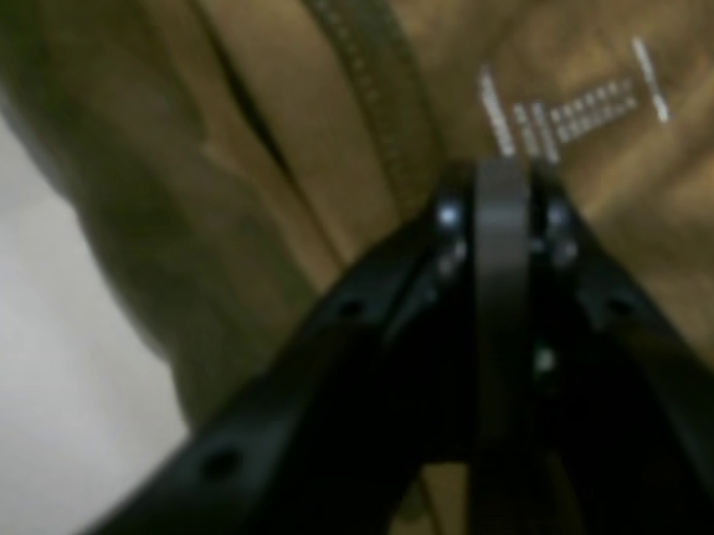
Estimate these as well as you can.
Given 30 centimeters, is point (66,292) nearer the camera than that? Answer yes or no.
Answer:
Yes.
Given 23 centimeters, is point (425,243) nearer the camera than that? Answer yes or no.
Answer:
Yes.
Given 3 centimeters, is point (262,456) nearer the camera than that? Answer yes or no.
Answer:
No.
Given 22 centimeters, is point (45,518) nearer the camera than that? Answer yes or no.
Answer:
Yes.
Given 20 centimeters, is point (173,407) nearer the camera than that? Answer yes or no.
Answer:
Yes.
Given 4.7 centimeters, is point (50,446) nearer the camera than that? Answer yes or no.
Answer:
No.
